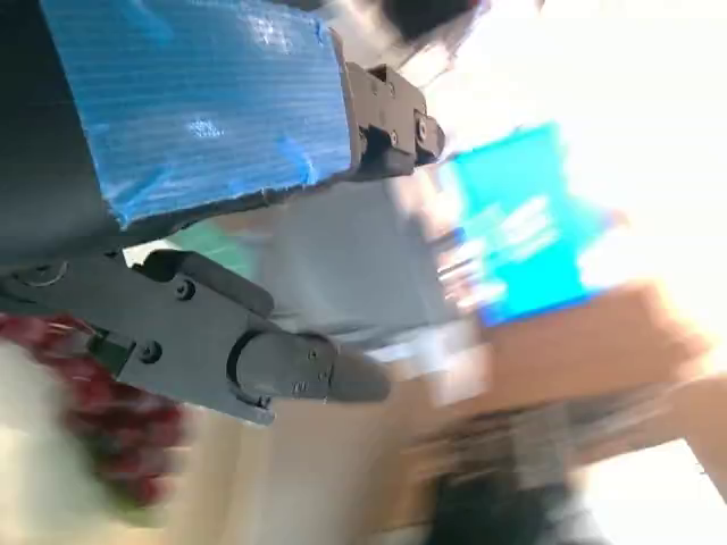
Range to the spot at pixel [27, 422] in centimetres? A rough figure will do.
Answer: 25
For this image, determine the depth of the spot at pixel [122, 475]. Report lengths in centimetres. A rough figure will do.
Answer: 29
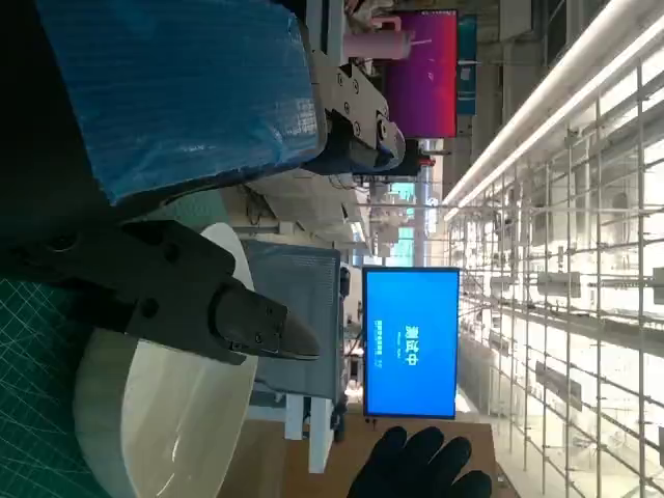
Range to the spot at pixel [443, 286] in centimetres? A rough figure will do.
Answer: 150
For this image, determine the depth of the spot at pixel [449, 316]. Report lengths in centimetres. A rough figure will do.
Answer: 150
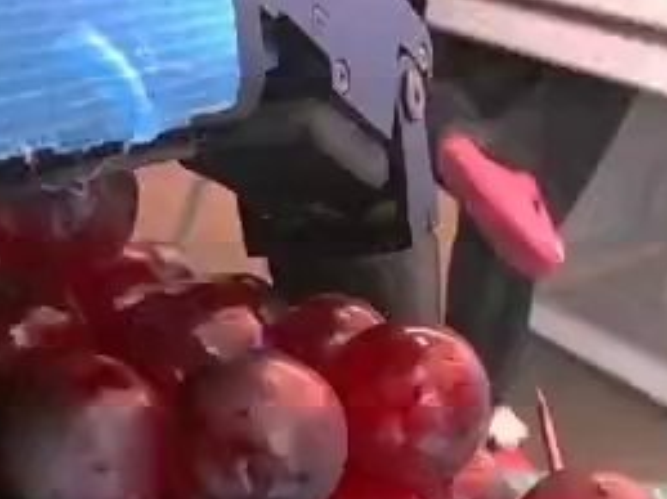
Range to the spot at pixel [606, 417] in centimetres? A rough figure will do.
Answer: 186
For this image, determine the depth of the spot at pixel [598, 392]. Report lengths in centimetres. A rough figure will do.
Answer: 194
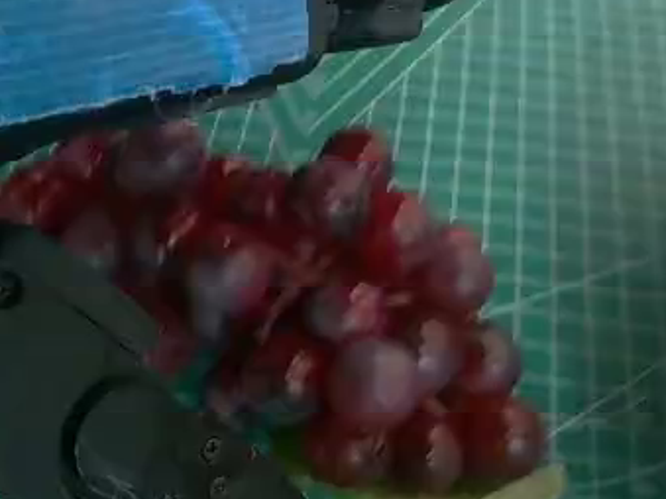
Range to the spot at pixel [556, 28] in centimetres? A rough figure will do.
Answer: 28
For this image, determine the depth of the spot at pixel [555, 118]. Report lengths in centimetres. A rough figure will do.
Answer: 26
